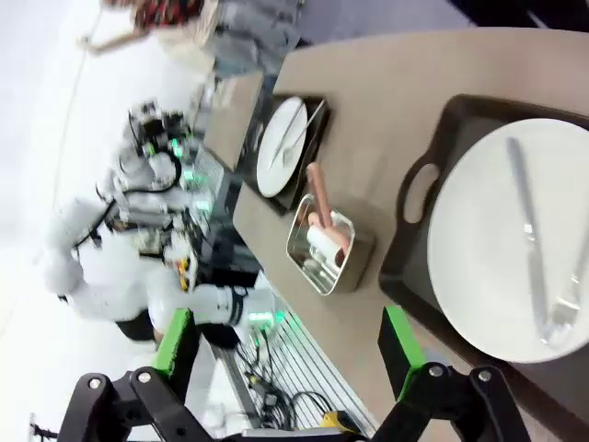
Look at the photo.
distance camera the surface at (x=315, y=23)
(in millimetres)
2875 mm

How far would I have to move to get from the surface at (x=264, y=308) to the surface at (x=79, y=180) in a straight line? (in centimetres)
418.3 cm

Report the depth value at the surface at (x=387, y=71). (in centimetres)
55.5 cm

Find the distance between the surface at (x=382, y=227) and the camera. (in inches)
20.1 in

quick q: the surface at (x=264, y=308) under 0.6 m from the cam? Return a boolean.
false

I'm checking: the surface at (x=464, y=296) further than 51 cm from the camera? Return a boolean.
false

